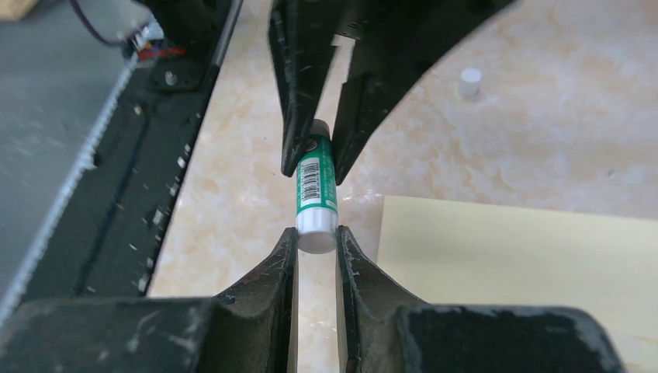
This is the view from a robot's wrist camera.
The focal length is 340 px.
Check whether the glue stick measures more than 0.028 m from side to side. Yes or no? no
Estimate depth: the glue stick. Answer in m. approx. 0.155 m
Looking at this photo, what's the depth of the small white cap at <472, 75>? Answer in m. approx. 0.334 m
